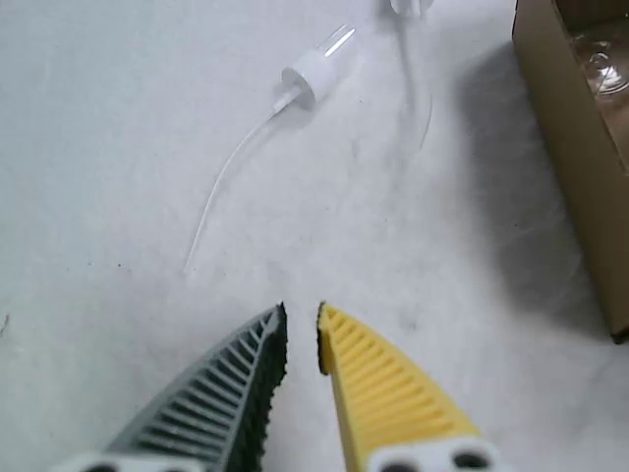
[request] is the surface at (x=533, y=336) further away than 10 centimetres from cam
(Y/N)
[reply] Y
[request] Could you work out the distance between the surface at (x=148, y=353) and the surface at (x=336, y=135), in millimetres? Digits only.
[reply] 136
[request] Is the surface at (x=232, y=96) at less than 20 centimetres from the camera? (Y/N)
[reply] N
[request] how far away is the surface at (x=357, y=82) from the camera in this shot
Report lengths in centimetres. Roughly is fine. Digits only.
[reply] 24
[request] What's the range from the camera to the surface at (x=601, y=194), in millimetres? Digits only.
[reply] 154
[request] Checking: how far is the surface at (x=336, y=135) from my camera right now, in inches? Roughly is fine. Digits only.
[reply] 9
